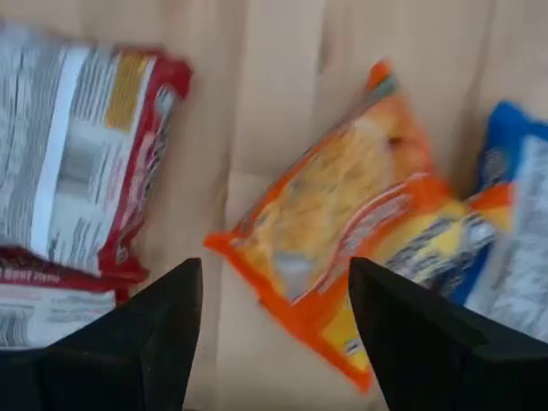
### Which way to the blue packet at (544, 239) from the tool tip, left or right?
Right

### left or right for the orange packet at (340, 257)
Right

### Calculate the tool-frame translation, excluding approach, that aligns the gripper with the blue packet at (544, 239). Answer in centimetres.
Right 13.9 centimetres; down 2.3 centimetres

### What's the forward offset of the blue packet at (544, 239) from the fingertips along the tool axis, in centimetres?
7.0 centimetres

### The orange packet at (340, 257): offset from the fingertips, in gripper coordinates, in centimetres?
Right 3.9 centimetres; down 3.5 centimetres; forward 7.4 centimetres

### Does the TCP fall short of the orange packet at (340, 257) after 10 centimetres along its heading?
No

